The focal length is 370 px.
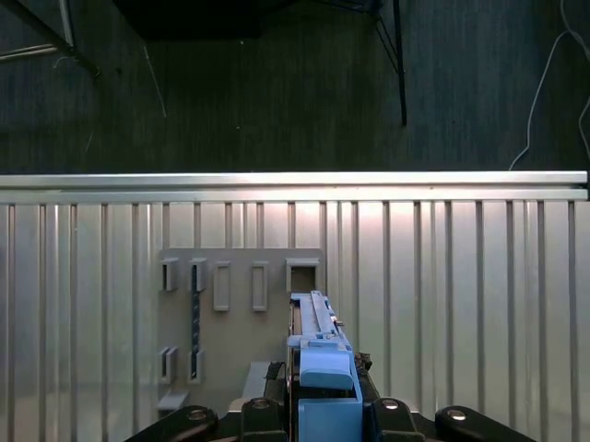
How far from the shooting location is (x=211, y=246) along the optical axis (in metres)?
0.457

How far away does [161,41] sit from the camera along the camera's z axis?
129.1 centimetres

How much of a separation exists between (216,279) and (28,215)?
257 millimetres

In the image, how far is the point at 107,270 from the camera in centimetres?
45.9

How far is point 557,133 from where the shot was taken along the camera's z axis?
128.7 cm

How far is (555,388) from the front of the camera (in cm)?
45.8

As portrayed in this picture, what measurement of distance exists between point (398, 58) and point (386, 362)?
98.6 cm

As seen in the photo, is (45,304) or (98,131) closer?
(45,304)

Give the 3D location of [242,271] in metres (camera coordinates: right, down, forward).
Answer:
(-0.064, 0.056, 0.448)

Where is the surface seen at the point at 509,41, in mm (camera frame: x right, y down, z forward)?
(766, -657, 1290)

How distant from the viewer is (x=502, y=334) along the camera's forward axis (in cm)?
45.9

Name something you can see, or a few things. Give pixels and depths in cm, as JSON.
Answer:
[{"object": "disk", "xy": [241, 314], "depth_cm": 44.7}]

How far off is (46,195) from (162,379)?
27.3 centimetres

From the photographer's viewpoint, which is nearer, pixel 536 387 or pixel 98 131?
pixel 536 387

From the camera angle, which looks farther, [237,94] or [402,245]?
[237,94]

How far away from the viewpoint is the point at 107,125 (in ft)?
4.228

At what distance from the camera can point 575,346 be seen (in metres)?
0.458

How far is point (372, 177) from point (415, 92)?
3.199 feet
